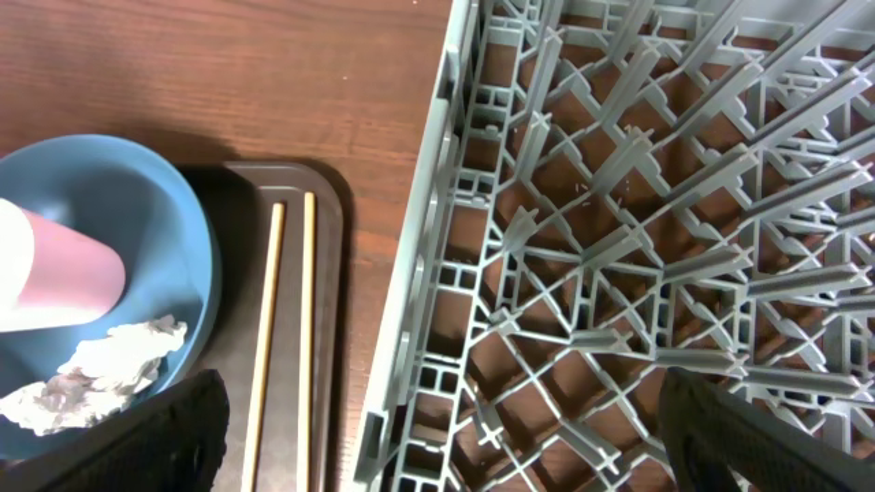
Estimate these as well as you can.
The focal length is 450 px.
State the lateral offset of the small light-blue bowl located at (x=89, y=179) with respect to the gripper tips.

left 9.8 inches

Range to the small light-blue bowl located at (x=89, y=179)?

approx. 12.4 inches

